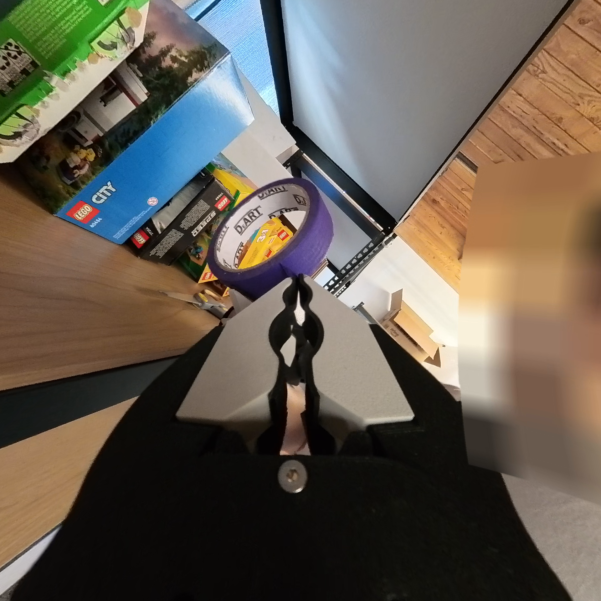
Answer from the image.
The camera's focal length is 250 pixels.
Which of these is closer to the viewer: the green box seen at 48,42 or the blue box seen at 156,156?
green box
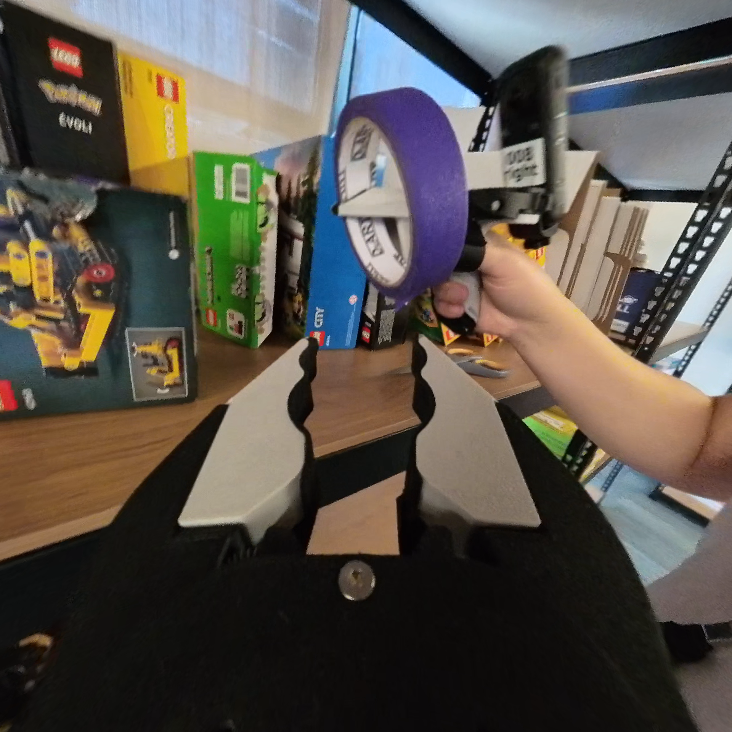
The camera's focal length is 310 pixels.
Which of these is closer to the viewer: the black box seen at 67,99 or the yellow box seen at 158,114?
black box
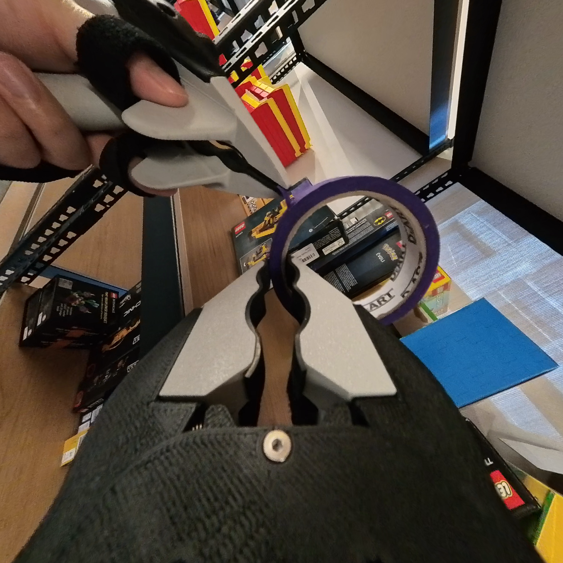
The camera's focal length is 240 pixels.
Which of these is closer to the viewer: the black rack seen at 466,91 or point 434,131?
black rack seen at 466,91
